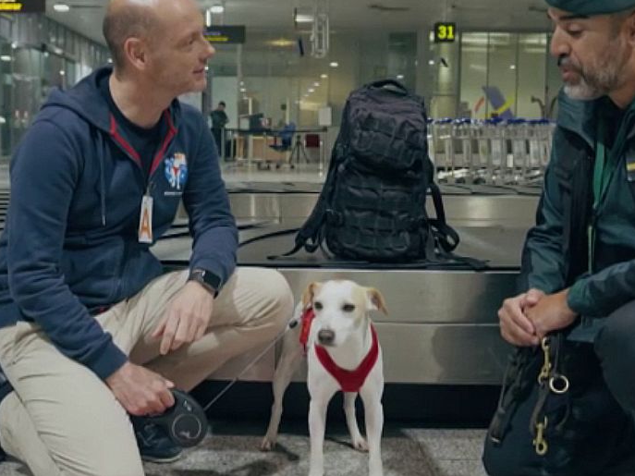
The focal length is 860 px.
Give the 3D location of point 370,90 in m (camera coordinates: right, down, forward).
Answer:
(0.19, -0.54, 3.15)

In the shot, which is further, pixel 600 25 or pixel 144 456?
pixel 144 456

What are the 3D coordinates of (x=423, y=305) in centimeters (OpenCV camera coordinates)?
(33, 21, 276)

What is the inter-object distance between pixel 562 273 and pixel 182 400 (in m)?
1.02

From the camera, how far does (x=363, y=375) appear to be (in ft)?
7.19

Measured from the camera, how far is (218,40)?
19191 millimetres

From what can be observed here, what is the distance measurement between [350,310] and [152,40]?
2.69 feet

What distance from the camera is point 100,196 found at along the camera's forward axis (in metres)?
2.16

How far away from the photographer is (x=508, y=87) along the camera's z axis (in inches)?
1031

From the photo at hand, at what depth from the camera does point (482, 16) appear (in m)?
22.7

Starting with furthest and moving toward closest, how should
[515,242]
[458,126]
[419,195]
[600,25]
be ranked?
1. [458,126]
2. [515,242]
3. [419,195]
4. [600,25]

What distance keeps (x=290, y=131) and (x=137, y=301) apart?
19514mm

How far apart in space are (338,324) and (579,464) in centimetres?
71

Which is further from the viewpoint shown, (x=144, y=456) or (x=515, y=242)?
(x=515, y=242)

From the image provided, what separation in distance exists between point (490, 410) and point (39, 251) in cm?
159

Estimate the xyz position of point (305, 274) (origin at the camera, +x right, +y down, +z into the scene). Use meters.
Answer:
(-0.04, 0.12, 2.82)

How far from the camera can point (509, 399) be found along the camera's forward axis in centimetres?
223

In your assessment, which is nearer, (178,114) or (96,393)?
(96,393)

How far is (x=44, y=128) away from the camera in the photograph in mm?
2050

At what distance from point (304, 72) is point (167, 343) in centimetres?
2768

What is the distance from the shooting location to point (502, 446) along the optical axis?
7.33ft

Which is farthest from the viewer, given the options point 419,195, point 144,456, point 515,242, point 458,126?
point 458,126

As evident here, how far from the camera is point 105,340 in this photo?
6.61 feet
